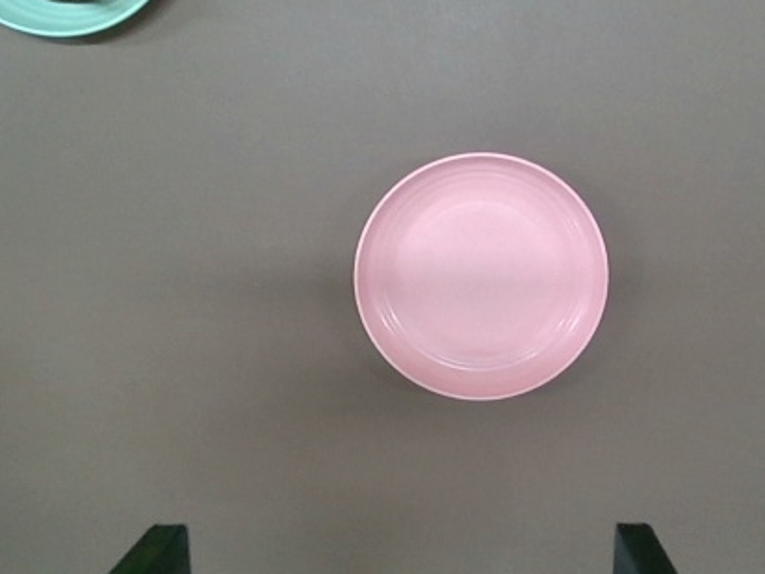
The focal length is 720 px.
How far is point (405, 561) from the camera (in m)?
0.636
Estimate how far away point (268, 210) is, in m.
0.572
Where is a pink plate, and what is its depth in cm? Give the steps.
Location: (481, 277)
Opposite edges: (353, 276), (608, 276)
Apparent size = 608 - 353 = 255 px
Actual size ≈ 19.8 cm
Depth = focal length * actual size / apparent size = 720 * 19.8 / 255 = 55.9 cm
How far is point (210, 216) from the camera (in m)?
0.572
